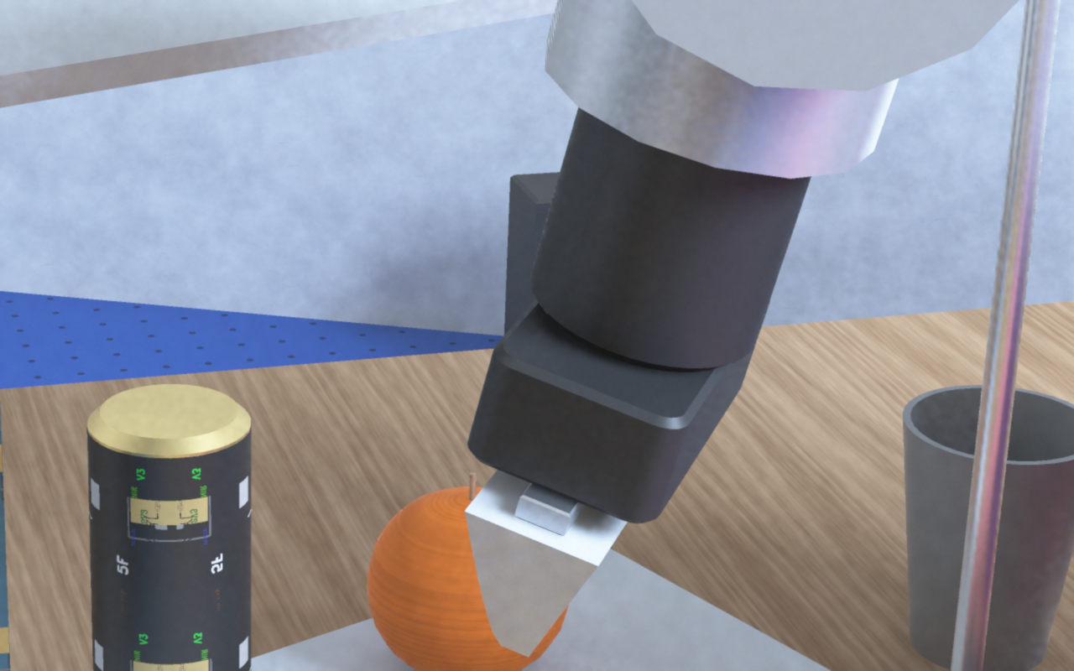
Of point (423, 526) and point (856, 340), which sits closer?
point (423, 526)

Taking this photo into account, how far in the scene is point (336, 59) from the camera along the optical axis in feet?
10.721

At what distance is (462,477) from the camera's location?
1159 mm

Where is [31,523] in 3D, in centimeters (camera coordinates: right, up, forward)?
(-21.1, -7.9, 109.9)

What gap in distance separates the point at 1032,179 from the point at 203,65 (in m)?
0.328

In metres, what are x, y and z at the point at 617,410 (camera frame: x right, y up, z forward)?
(0.017, -0.016, 0.565)

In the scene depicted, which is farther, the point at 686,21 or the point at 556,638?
the point at 556,638

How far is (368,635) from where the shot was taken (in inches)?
39.42

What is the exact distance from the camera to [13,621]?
1018 millimetres

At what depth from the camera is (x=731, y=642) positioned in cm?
100.8

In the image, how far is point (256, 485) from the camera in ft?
3.750

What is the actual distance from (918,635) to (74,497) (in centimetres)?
36.4

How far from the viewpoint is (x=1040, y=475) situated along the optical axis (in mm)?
967

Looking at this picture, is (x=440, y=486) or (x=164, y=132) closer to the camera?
(x=440, y=486)

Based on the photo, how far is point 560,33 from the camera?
1.834 ft

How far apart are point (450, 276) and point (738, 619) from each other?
2.322 m

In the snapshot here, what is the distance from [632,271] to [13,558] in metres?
0.562
